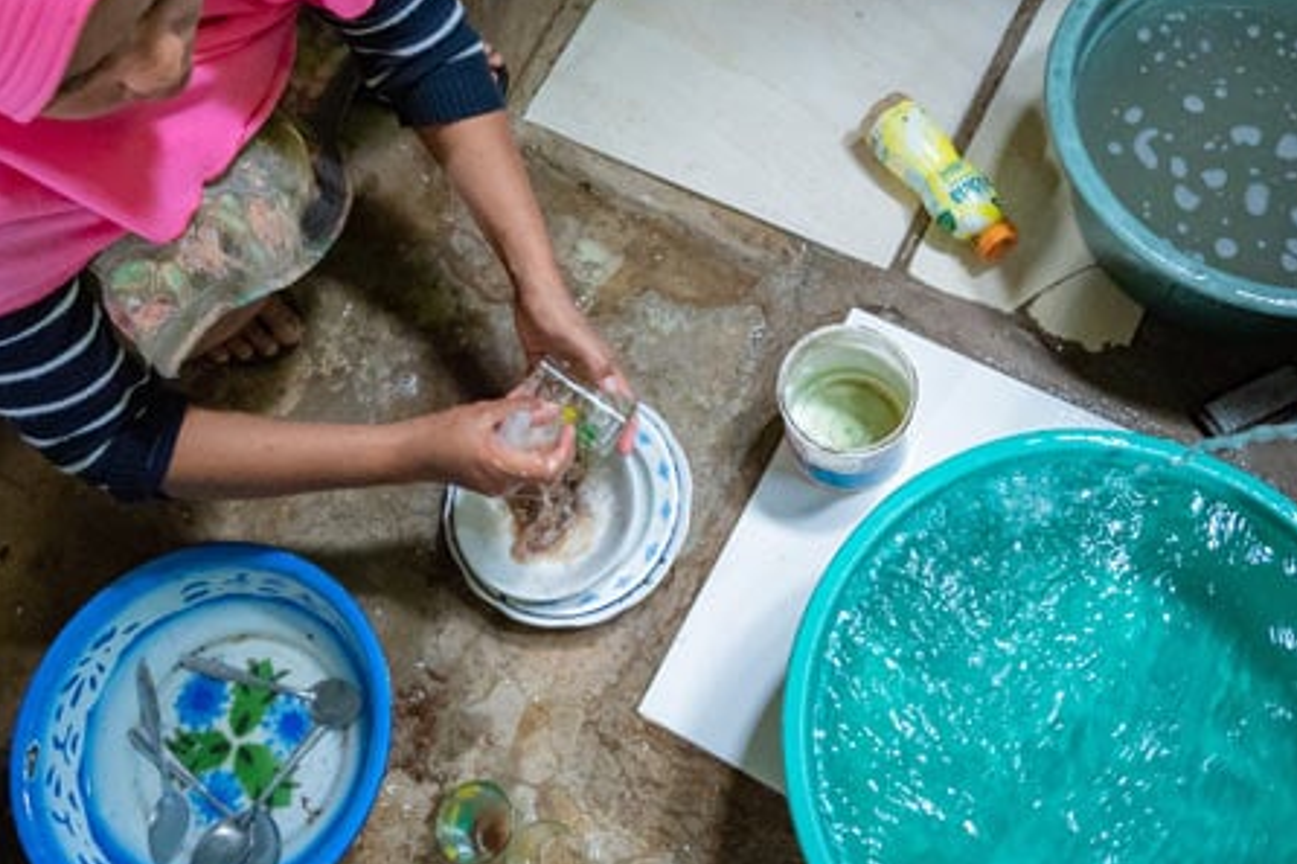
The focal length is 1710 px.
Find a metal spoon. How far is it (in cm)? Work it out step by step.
Location: (152, 749)
Edges: (141, 661), (170, 859)
Span in pixels = sqrt((170 - 141)**2 + (859 - 661)**2) = 200 px
Real span ~ 16.2 cm
Depth = focal length * real span / span in pixels = 1710 * 16.2 / 200 = 138.5 cm
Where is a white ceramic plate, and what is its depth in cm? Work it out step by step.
Location: (617, 565)
Edges: (469, 589), (690, 496)
Span in pixels = sqrt((690 - 469)**2 + (589 - 496)**2) = 240 px
Real span ~ 20.2 cm
Depth = focal length * real span / span in pixels = 1710 * 20.2 / 240 = 143.9 cm
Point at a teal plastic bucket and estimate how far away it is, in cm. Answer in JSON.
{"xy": [1289, 123], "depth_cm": 149.7}
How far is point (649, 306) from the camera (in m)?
1.57
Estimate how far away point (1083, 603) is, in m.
1.31
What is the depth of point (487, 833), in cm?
137.0
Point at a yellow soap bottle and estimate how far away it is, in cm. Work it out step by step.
Location: (937, 176)
Edges: (873, 106), (1004, 254)
Span in pixels = sqrt((1004 - 873)**2 + (254 - 106)**2) = 198 px
Real span ~ 17.8 cm
Depth = focal length * real span / span in pixels = 1710 * 17.8 / 198 = 153.7 cm
